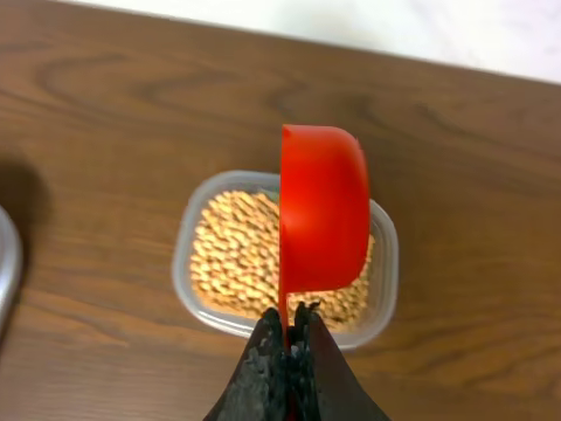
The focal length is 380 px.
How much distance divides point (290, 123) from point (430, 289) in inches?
8.52

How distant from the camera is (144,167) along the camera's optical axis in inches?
14.39

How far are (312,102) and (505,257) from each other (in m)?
0.25

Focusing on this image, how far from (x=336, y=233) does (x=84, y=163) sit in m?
0.33

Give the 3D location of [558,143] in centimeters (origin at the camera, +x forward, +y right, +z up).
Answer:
(43.7, 32.2, 7.8)

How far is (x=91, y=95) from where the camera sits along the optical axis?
387 mm

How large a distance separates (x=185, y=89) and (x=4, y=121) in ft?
0.58

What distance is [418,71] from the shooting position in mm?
450

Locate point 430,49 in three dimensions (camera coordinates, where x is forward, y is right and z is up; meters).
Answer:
(0.441, 0.176, 0.188)

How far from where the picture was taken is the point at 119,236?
0.34m

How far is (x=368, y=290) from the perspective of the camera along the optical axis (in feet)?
0.96

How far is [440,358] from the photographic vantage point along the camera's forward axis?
335mm

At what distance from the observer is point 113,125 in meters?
0.38

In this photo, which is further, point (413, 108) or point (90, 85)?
point (413, 108)

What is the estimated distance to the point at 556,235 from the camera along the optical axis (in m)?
0.39

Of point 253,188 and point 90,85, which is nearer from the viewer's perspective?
point 253,188

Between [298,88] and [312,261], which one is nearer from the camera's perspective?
[312,261]

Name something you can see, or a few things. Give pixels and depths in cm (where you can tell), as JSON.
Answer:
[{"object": "red scoop", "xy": [321, 211], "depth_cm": 9.7}, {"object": "clear tub", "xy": [181, 281]}]
